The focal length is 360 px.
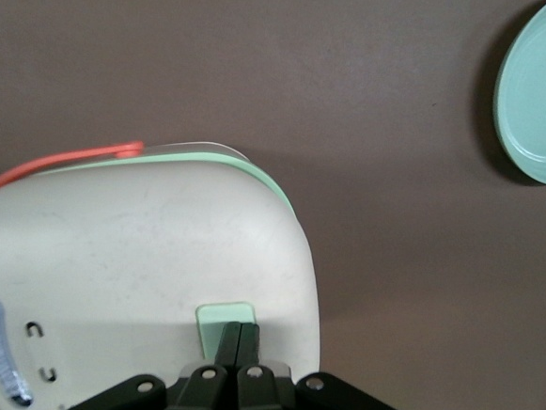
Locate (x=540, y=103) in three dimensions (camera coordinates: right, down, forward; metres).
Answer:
(0.283, -0.107, 0.385)

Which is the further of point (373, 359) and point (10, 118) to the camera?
point (373, 359)

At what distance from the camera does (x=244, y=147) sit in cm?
35.6

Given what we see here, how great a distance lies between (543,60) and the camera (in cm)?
37.2

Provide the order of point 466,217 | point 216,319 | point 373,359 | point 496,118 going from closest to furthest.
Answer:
1. point 216,319
2. point 496,118
3. point 466,217
4. point 373,359

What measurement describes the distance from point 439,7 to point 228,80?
21.7 cm

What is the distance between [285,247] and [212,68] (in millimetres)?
231

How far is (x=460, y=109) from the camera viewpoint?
381 mm

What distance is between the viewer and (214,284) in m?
0.162

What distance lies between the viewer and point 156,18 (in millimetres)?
318

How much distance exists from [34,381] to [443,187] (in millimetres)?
393

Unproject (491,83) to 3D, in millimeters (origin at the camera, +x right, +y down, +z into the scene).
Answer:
(228, -127, 379)

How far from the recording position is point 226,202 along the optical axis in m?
0.162

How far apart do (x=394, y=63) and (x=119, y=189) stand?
305 millimetres

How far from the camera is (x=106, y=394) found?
97 millimetres

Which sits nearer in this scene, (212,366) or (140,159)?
(212,366)

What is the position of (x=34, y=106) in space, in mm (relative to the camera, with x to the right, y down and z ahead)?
(-214, -88, 319)

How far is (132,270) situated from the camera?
0.159 metres

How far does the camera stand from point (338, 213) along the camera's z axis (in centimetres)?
38.8

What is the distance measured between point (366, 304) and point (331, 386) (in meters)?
0.339

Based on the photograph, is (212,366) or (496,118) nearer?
(212,366)

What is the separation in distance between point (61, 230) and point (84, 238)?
11 mm

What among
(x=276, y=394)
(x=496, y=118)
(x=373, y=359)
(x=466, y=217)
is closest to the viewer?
(x=276, y=394)
